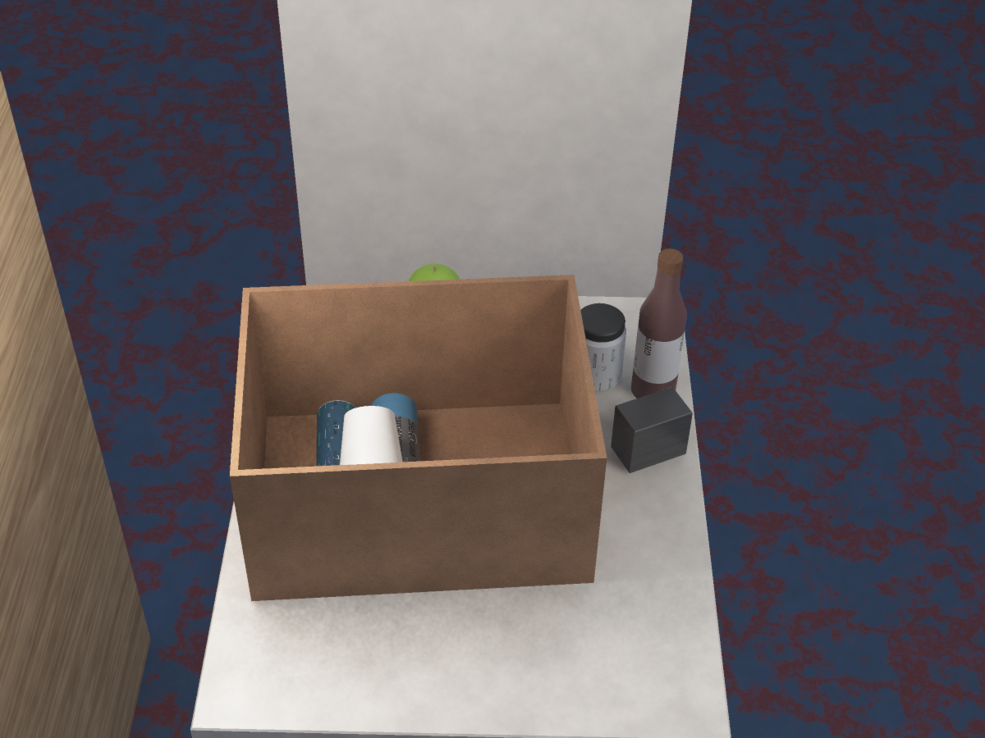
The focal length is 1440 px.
am i right that pixel 654,270 is further from camera than the block near 651,430
Yes
Which is nearer to us in this shot, the jar near 604,343 or pixel 147,243?
jar near 604,343
distance the block near 651,430 and pixel 654,270
Answer in feet.
2.4
